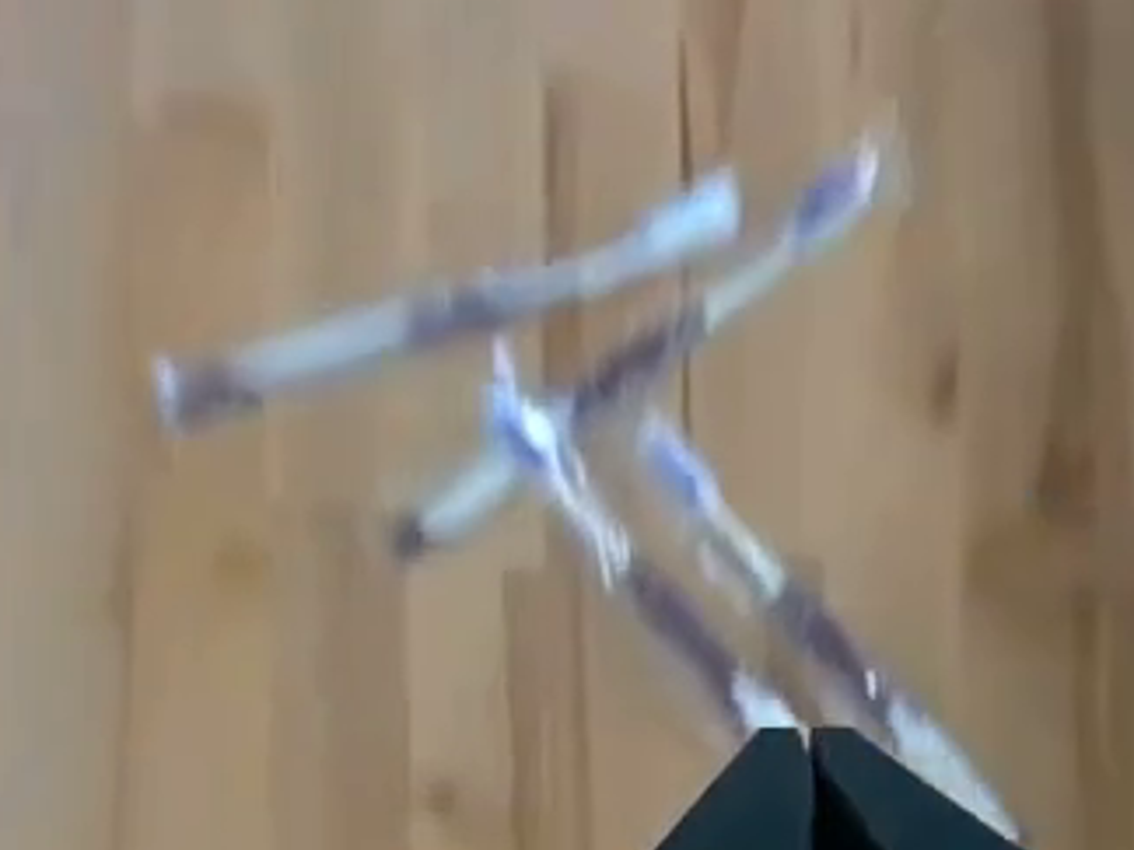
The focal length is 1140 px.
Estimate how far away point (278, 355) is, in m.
0.36
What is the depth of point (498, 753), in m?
0.36
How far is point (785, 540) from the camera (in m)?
0.36
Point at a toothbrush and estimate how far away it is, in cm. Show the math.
Pixel: (222, 386)
Edge pixels: (155, 403), (739, 207)
Apparent size = sqrt((739 - 155)^2 + (403 - 207)^2) = 616 px
Physical size: about 19.5 cm
Depth = focal length * physical size / apparent size = 1140 * 19.5 / 616 = 36.1 cm
